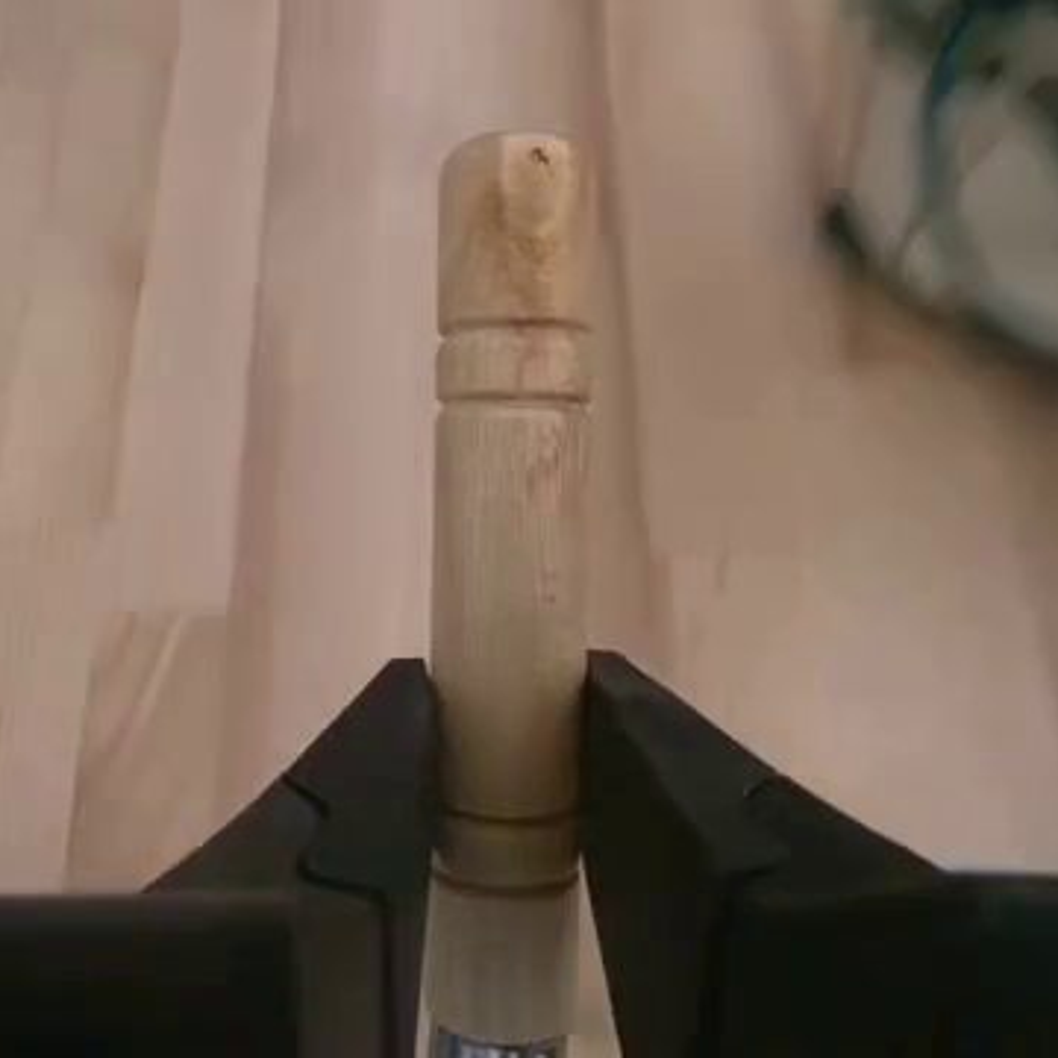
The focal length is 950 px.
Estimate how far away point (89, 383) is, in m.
0.36
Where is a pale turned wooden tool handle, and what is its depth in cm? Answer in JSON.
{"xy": [515, 383], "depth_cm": 9.6}
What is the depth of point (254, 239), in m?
0.37
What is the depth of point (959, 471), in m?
0.30
